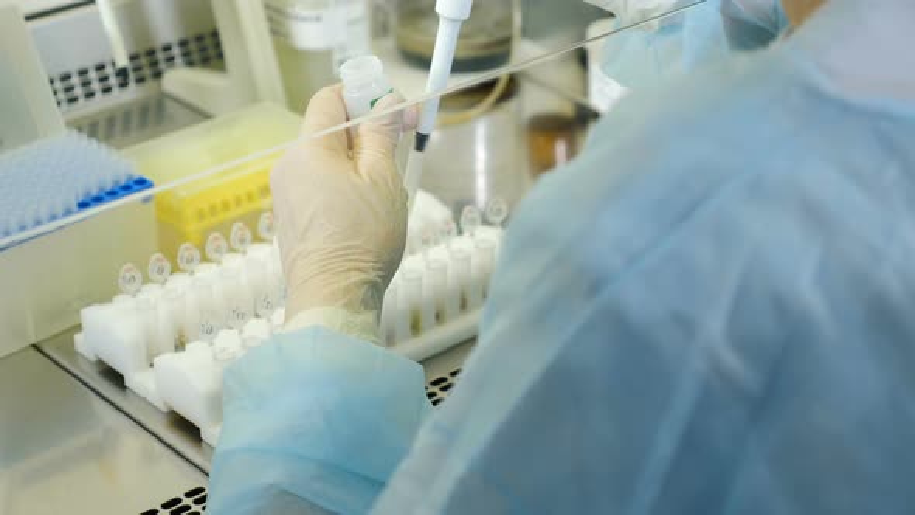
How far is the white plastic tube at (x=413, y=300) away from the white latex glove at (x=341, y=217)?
19.7 cm.
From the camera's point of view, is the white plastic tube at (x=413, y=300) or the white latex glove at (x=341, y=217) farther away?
The white plastic tube.
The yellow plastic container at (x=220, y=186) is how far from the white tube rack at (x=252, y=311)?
8.4 cm.
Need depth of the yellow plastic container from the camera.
118.3 cm.
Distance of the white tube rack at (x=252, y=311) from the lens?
119.2 cm.
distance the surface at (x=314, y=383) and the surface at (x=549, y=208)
22.0 cm.
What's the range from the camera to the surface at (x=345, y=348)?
95.9 cm.
